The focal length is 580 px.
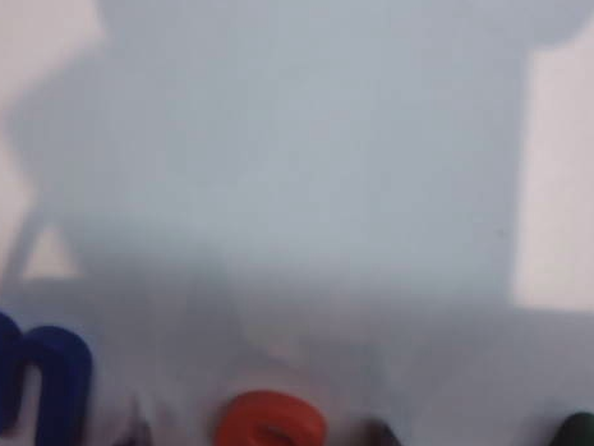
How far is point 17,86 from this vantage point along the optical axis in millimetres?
101

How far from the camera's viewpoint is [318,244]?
9.9cm

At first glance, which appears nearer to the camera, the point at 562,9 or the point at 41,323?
the point at 562,9

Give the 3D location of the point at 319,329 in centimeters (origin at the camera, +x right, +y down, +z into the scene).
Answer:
(0.4, 1.9, 10.2)

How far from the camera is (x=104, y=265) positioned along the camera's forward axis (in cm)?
10.5

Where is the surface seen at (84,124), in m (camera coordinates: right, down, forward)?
(-0.036, -0.017, 0.101)

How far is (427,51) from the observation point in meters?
0.091

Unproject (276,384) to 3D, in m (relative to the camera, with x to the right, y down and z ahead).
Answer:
(-0.004, 0.029, 0.105)

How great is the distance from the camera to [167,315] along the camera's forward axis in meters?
0.106

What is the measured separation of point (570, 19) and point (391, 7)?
0.089ft

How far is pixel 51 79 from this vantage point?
10.0cm

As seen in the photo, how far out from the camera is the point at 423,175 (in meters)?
0.095

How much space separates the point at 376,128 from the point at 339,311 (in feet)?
0.105

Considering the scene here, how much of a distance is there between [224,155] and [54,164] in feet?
0.099

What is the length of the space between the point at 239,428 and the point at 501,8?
0.082 meters

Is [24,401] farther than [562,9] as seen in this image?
Yes

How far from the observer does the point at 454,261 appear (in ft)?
0.317

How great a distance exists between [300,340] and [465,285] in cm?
3.0

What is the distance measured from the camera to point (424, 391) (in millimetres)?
102
